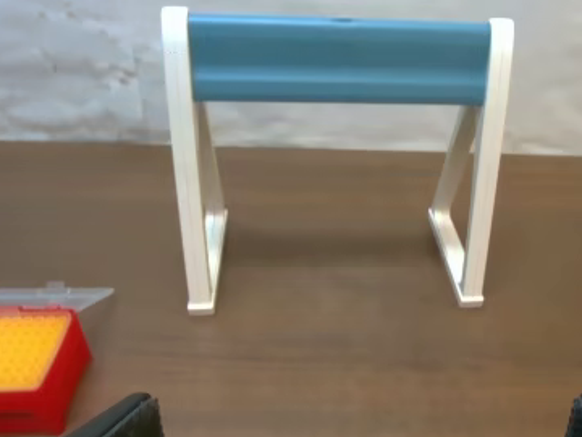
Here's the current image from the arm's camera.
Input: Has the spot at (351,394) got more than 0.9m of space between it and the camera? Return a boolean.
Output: False
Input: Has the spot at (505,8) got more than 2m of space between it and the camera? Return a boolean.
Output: False
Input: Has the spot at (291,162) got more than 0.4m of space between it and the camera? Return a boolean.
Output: True
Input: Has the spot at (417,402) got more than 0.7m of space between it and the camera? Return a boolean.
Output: False
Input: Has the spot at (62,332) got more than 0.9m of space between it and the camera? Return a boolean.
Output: False
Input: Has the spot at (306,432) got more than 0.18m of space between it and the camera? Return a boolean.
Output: True
